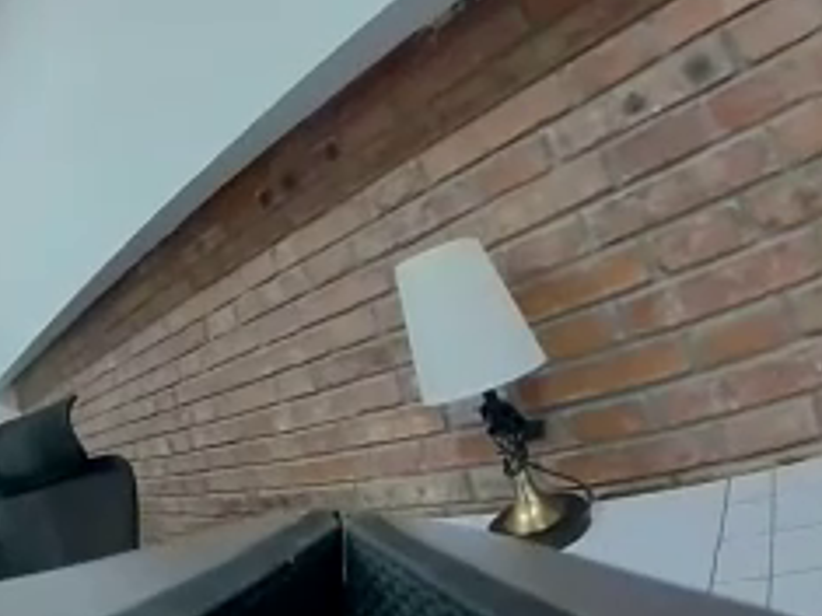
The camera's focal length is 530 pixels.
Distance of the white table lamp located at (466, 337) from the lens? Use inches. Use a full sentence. The white table lamp located at (466, 337) lies at roughly 23.0 in from the camera.
